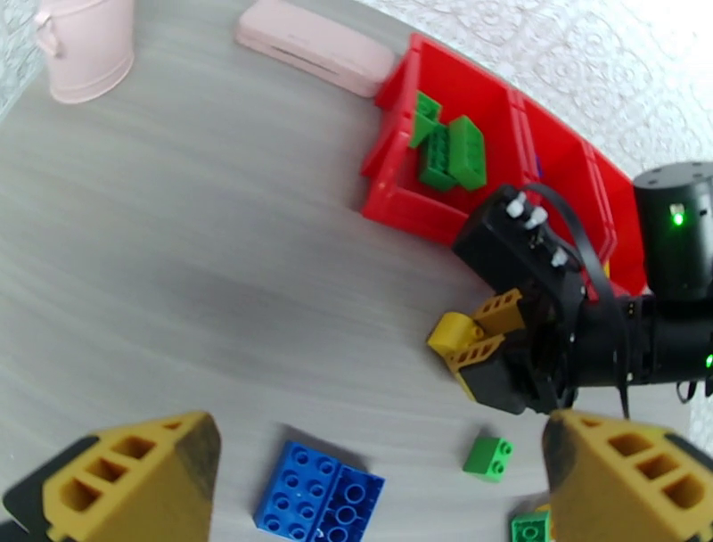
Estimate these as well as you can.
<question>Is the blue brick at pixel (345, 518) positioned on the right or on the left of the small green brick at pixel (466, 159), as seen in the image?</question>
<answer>left</answer>
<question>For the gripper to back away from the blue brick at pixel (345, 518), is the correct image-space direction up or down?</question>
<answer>up</answer>
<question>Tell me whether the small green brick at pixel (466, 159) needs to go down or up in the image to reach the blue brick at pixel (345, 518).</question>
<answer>down</answer>
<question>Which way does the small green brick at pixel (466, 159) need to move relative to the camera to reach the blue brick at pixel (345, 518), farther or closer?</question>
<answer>closer</answer>
